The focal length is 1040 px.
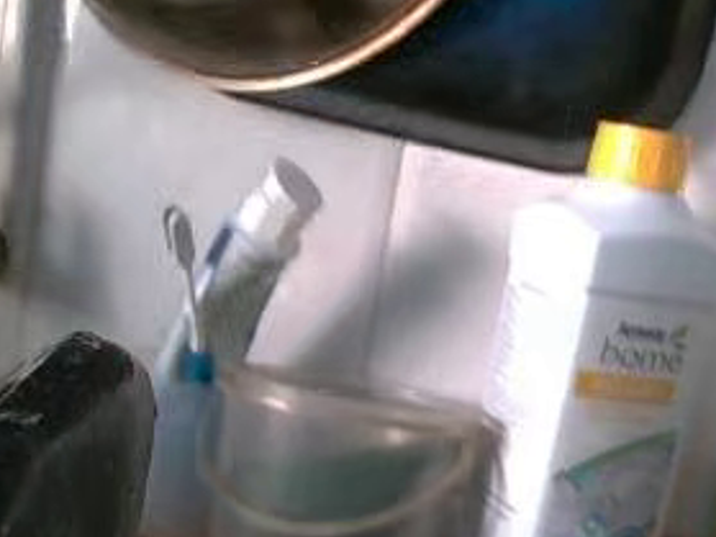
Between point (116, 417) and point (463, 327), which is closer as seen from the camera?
point (116, 417)

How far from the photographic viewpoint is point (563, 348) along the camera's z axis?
39.8 cm

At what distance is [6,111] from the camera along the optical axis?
1.783ft

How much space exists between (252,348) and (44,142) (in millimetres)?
151

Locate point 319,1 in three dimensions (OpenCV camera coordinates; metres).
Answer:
(-0.016, -0.110, 0.439)

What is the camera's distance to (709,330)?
40.5 centimetres

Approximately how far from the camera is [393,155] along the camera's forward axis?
50.4cm

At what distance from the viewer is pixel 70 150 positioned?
21.24 inches

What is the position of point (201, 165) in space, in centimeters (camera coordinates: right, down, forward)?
(-7.8, -5.0, 52.5)

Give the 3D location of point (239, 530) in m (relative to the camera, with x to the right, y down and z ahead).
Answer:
(-0.048, 0.107, 0.418)

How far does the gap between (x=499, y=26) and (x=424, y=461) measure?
0.183m

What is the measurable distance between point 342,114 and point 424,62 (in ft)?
0.194

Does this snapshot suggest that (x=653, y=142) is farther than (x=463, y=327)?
No

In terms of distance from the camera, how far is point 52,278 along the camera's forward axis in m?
0.547

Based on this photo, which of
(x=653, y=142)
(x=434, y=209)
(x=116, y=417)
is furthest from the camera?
(x=434, y=209)

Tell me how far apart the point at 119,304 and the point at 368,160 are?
0.150m

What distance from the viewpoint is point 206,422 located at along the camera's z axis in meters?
0.470

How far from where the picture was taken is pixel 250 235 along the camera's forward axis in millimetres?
442

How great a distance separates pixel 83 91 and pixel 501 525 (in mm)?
301

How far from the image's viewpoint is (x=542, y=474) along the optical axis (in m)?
0.402

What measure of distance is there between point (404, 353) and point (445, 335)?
0.022 meters

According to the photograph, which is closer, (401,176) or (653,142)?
(653,142)

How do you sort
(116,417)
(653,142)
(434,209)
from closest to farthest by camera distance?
(116,417) → (653,142) → (434,209)
